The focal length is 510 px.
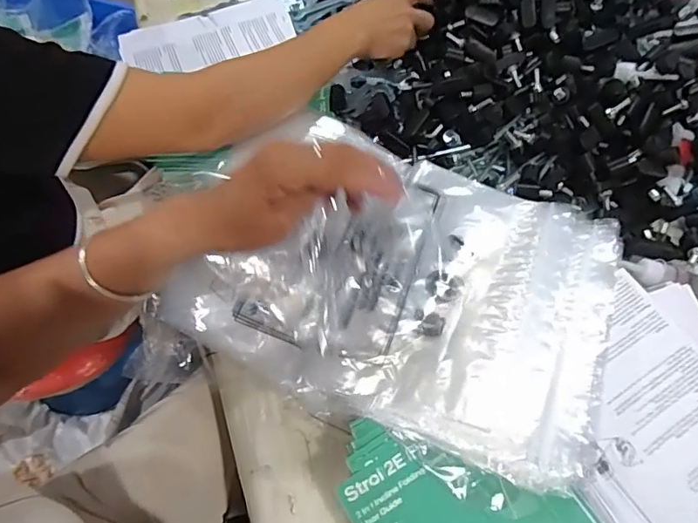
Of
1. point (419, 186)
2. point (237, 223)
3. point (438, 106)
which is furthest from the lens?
point (438, 106)

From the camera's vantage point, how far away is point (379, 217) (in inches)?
19.36

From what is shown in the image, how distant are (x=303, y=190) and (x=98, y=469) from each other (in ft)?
1.282

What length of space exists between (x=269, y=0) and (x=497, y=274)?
524mm

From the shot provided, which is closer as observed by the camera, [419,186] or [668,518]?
[668,518]

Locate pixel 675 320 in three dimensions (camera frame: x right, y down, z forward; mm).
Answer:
(290, 52, 452)

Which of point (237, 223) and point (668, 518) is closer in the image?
point (237, 223)

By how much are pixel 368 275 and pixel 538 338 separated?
157 mm

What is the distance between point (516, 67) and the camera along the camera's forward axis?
563mm

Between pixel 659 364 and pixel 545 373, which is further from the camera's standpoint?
pixel 659 364

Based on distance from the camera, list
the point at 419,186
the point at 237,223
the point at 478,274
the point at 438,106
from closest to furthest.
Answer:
the point at 237,223, the point at 478,274, the point at 419,186, the point at 438,106

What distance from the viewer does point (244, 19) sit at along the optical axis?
688 millimetres

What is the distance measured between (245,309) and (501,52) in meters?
0.402

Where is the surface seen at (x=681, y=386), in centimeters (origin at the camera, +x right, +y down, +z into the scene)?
(28.0, 10.5, 42.9)

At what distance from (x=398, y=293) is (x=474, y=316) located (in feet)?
0.231

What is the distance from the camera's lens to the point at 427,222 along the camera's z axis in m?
0.487

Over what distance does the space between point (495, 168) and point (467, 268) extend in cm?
15.9

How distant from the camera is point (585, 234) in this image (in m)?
0.466

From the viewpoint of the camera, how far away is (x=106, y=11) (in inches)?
48.57

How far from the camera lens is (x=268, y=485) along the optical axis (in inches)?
16.28

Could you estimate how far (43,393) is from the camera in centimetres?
76.4

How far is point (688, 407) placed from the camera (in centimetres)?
42.2

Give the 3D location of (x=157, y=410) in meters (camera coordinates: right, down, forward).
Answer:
(-0.203, 0.158, 0.544)
